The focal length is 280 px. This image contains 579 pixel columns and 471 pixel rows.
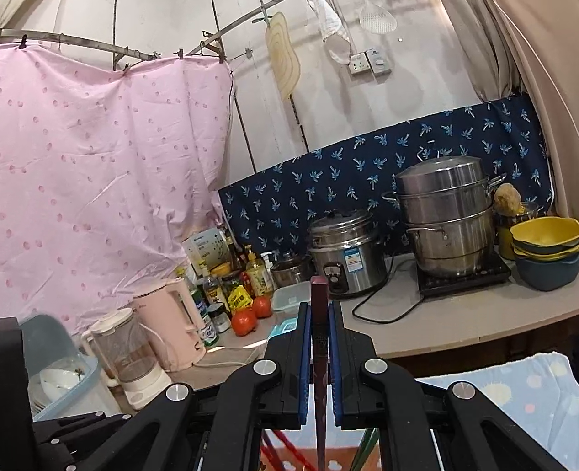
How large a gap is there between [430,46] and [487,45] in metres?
0.272

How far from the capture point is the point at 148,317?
2.235 ft

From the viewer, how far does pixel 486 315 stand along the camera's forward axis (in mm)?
542

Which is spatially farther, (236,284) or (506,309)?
(236,284)

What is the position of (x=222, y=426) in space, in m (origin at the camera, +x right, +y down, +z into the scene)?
(-0.018, 0.046, 0.056)

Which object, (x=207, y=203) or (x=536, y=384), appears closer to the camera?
(x=536, y=384)

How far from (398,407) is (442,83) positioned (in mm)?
1294

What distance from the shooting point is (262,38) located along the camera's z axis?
1.179 metres

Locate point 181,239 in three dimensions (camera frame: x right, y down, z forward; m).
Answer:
(-0.471, 0.017, 1.175)

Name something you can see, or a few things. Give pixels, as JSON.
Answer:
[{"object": "dark maroon chopstick", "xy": [319, 392]}]

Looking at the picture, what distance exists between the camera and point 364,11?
817mm

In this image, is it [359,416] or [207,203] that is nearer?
[359,416]

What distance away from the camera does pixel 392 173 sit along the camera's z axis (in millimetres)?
1028

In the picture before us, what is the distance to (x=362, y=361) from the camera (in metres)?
0.083

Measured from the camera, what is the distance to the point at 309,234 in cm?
97.2

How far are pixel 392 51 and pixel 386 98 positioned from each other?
23.4 centimetres

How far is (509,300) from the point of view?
21.65 inches

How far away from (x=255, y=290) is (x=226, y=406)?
1.096 metres
